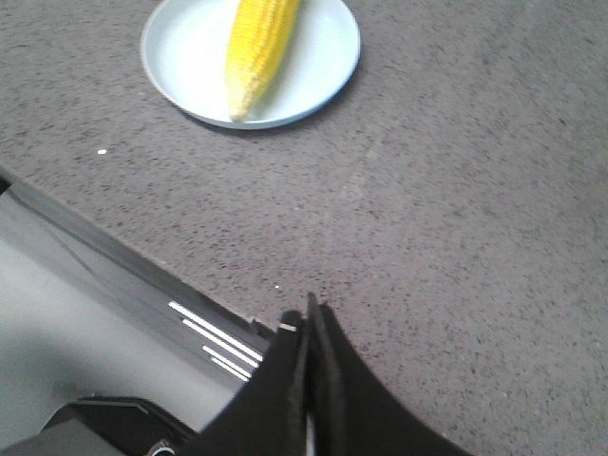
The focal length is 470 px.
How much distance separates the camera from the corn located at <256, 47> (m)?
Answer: ~0.361 meters
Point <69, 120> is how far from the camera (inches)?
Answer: ~15.1 inches
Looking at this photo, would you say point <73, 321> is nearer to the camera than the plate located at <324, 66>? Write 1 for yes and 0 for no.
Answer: 0
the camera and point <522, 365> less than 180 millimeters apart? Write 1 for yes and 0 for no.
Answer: 0
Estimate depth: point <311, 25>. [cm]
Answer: ~43.7 centimeters
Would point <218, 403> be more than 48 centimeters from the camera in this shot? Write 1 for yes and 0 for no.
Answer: 1
